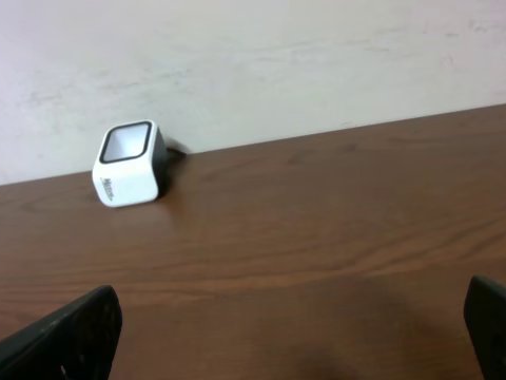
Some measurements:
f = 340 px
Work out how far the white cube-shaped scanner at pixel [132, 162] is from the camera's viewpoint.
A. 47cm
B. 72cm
A.

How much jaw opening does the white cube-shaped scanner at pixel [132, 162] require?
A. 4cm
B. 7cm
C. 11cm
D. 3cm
C.

